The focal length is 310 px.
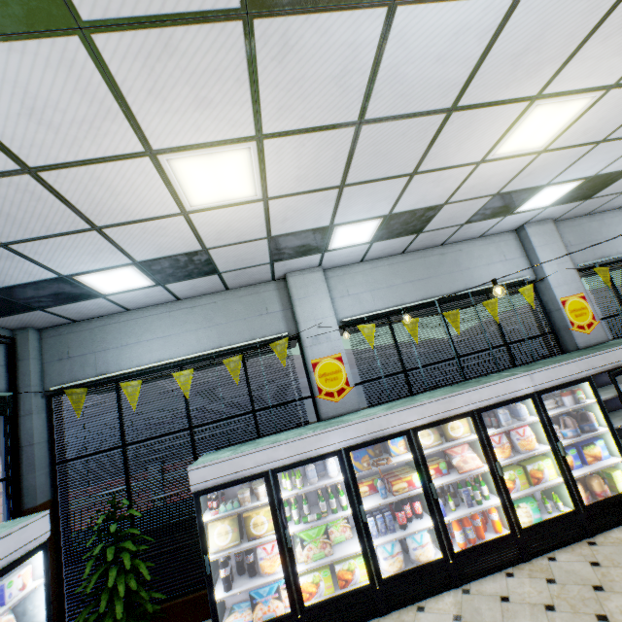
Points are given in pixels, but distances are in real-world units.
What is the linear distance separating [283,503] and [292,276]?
362 centimetres

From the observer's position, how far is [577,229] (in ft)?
22.6

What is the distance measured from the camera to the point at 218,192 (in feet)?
10.3

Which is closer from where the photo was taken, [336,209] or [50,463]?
[336,209]

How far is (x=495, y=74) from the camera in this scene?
102 inches

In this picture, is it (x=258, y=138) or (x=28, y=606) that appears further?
(x=28, y=606)

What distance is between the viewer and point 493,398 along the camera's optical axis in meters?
4.62

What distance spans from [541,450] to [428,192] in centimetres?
408

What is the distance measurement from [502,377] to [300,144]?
4501 mm

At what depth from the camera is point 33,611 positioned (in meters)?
3.42

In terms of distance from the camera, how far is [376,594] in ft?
12.8

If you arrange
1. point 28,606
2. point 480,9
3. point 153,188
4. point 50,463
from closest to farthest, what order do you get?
point 480,9
point 153,188
point 28,606
point 50,463

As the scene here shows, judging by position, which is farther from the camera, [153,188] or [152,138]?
[153,188]

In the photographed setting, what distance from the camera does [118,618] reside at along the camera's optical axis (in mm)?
3594

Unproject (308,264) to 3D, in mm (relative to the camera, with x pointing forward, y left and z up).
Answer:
(5680, 44, 843)

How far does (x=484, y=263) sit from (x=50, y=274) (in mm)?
7358

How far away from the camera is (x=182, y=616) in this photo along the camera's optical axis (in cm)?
462

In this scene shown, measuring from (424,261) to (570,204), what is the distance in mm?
2971

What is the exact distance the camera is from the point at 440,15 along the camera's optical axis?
202cm

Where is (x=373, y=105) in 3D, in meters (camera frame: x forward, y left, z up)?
(2.58, -0.52, 1.71)

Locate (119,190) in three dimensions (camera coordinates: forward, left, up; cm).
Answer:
(278, 172, 108)

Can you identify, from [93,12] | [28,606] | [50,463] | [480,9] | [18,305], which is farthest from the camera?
[50,463]

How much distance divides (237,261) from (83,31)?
128 inches
